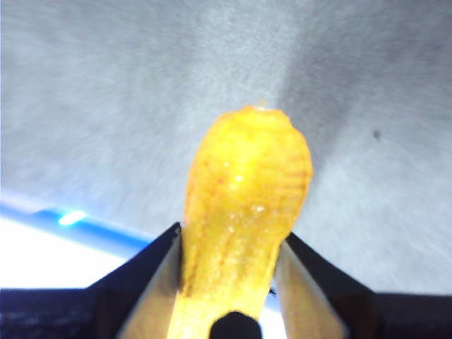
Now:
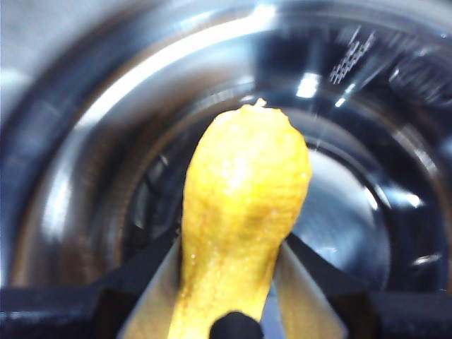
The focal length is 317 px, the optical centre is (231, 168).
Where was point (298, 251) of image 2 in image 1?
on the gripper
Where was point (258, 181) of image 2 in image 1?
moved
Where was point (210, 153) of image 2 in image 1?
moved
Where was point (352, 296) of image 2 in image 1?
on the gripper
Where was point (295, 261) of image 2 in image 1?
on the gripper
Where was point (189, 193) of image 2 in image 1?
moved
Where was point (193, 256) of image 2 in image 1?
moved
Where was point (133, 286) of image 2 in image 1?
on the gripper
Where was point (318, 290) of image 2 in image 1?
on the gripper
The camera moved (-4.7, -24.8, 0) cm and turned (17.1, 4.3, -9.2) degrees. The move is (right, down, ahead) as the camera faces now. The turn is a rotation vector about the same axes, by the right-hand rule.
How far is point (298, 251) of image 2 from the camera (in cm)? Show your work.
Same point in image 1: it moves with the camera, so can't triangulate
Depth by eye ≈ 10.4 cm
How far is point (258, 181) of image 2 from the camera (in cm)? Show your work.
Same point in image 1: it moved, so can't triangulate
Depth by eye ≈ 9.3 cm
